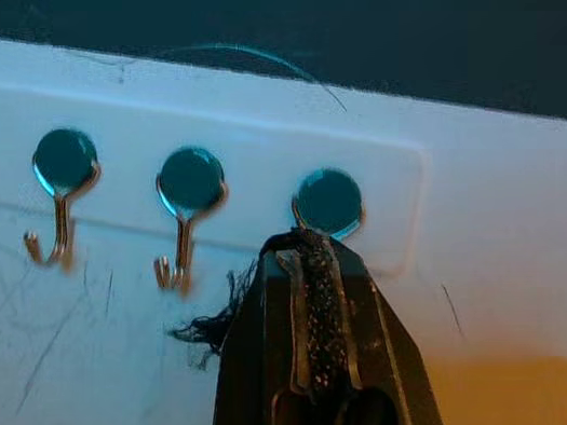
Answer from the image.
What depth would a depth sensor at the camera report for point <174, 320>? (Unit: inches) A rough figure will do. 6 in.
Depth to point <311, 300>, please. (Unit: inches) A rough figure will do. 3 in.
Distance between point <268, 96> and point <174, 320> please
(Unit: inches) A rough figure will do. 3 in.
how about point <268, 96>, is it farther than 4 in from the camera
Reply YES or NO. YES.
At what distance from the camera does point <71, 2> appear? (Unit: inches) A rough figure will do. 5 in.
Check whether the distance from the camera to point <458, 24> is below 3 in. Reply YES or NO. NO.
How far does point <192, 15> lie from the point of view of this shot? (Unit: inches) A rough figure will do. 5 in.
